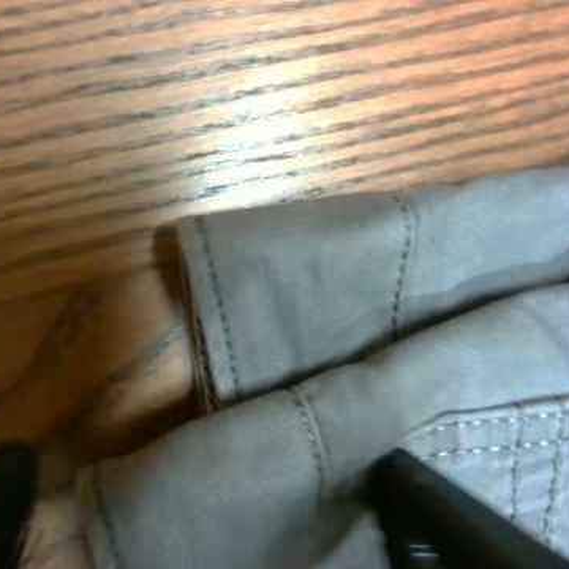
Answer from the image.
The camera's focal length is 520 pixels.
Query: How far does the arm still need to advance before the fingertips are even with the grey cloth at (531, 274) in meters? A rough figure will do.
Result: 0.02m
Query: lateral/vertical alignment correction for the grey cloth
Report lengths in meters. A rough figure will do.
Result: 0.06m right, 0.03m up
